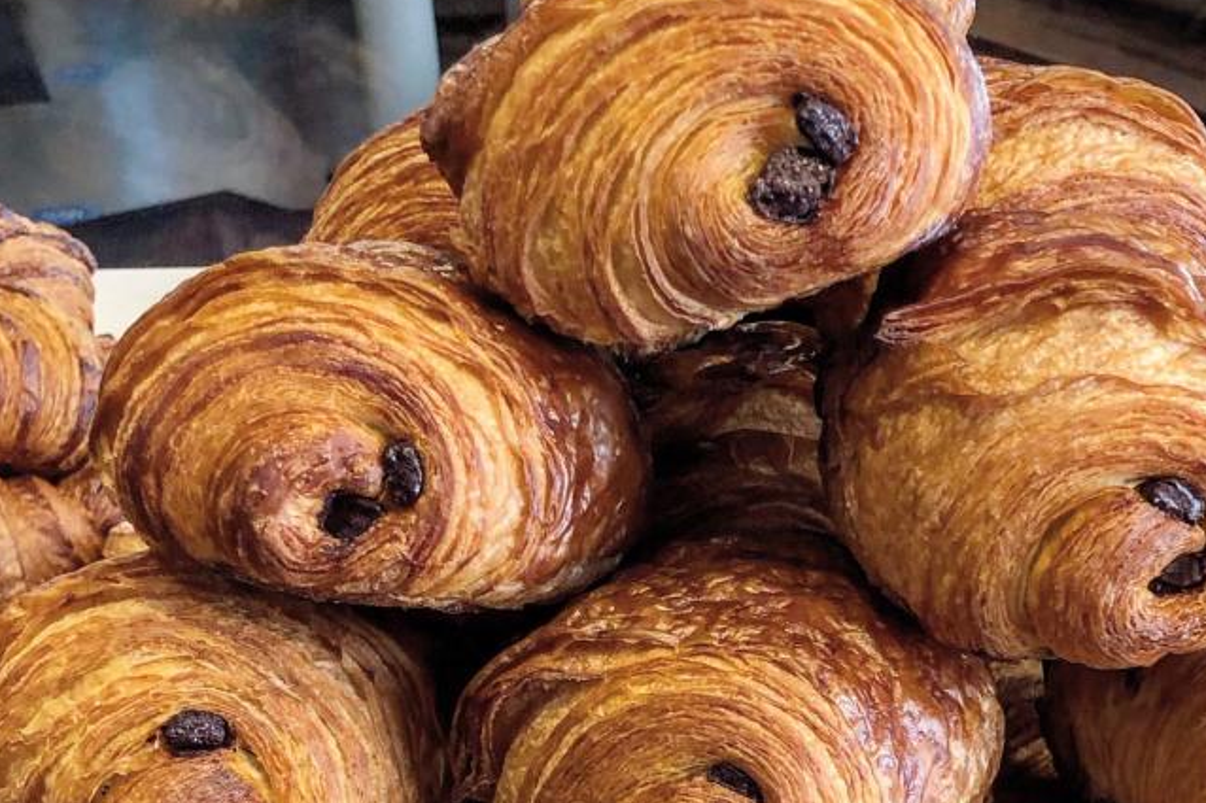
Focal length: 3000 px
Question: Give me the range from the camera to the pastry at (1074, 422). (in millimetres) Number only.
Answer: 491

